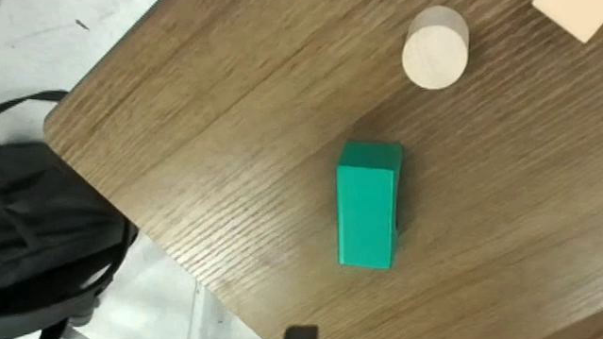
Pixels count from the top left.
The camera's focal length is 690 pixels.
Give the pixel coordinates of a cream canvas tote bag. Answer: Can't see any cream canvas tote bag.
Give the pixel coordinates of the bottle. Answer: Not in this picture.
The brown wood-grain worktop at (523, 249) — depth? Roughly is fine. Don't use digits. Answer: Thirty-nine centimetres.
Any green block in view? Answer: Yes.
